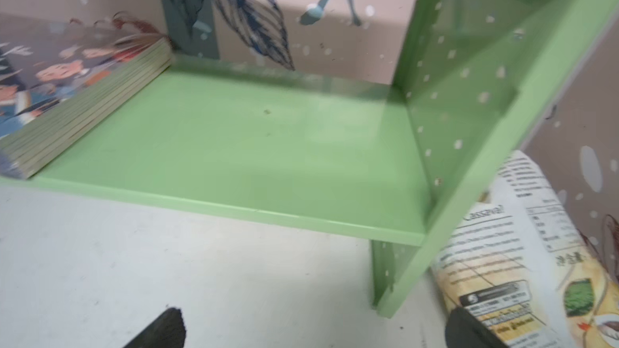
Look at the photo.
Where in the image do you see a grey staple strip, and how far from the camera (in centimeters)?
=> I don't see any grey staple strip in this image.
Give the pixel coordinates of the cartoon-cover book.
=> (41, 99)
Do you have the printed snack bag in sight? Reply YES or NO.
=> YES
